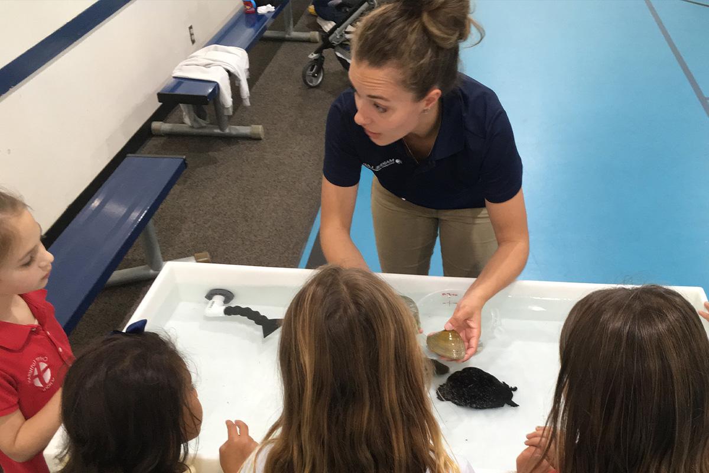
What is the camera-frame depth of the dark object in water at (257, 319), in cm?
150.2
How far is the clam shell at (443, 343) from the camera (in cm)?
137.9
